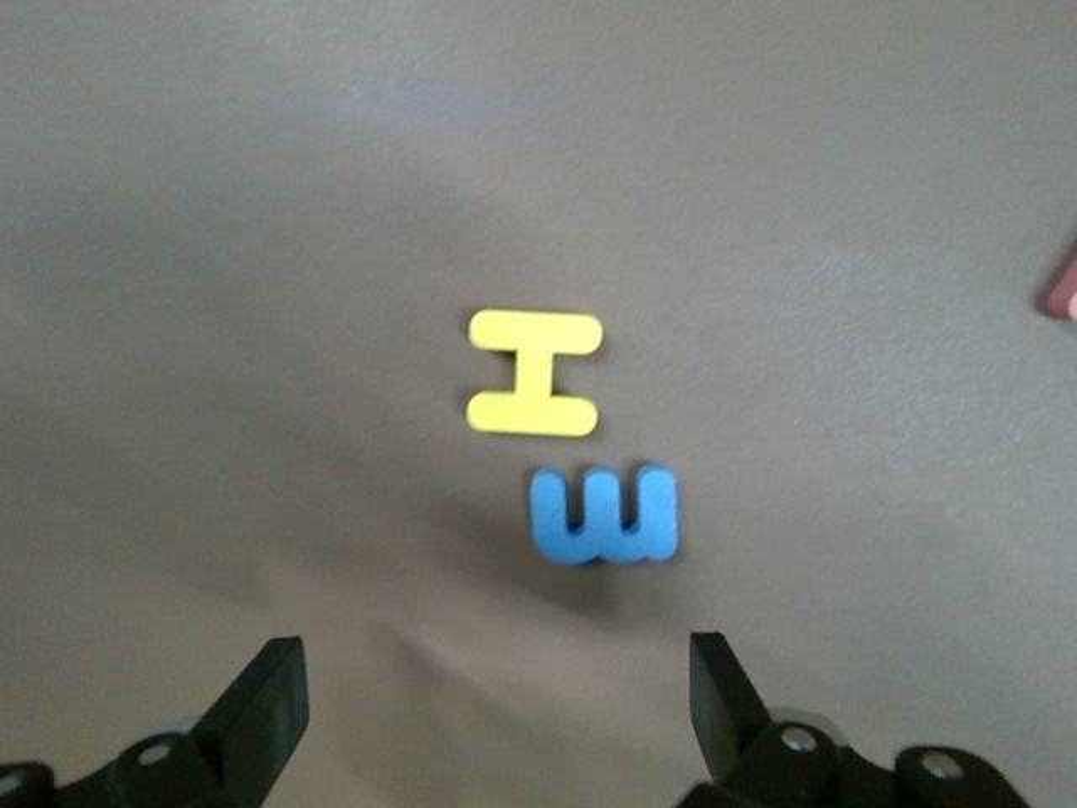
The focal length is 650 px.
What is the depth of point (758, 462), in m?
0.17
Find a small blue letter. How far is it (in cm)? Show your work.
Pixel: (604, 514)
Opposite edges: (530, 517), (678, 513)
Span in pixels = sqrt((678 - 530)**2 + (517 - 513)**2) = 148 px
True span ~ 3.8 cm
Distance = focal length * true span / span in pixels = 650 * 3.8 / 148 = 16.7 cm
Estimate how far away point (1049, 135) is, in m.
0.15
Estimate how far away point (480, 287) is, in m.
0.17
